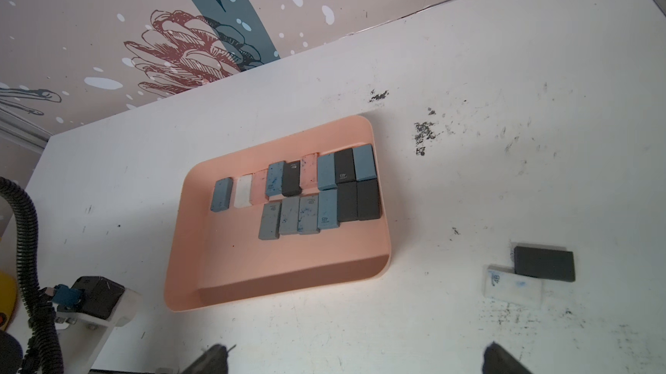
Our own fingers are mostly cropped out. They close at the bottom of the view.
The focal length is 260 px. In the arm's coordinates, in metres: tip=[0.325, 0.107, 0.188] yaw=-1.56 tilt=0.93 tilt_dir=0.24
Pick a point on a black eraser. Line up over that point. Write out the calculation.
Black eraser: pixel (544, 262)
Going straight down, the gripper lands at: (410, 347)
Gap right in the image ≈ 0.127 m
Gap up in the image ≈ 0.067 m
Image right, in the arm's axes = (cos(yaw), sin(yaw)) = (cos(-1.56), sin(-1.56)) = (0.011, -1.000)
Image up, in the arm's axes = (-sin(yaw), cos(yaw)) = (1.000, 0.011)
Move = gap right × image right + gap up × image up = 0.127 × (0.011, -1.000) + 0.067 × (1.000, 0.011) = (0.068, -0.126) m
Goal = tip + move = (0.325, 0.107) + (0.068, -0.126) = (0.393, -0.019) m
Distance to move = √(0.068² + (-0.126)²) = 0.143 m
Lined up already (within 0.02 m)? 0.143 ≥ 0.02, so no
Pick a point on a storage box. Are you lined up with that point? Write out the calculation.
Storage box: pixel (268, 270)
Going straight down, the gripper lands at: (410, 347)
Gap right in the image ≈ -0.165 m
Gap up in the image ≈ 0.078 m
Image right, in the arm's axes = (cos(yaw), sin(yaw)) = (cos(-1.56), sin(-1.56)) = (0.011, -1.000)
Image up, in the arm's axes = (-sin(yaw), cos(yaw)) = (1.000, 0.011)
Move = gap right × image right + gap up × image up = -0.165 × (0.011, -1.000) + 0.078 × (1.000, 0.011) = (0.076, 0.166) m
Goal = tip + move = (0.325, 0.107) + (0.076, 0.166) = (0.401, 0.273) m
Distance to move = √(0.076² + 0.166²) = 0.183 m
Lined up (within 0.02 m)? 0.183 ≥ 0.02, so no
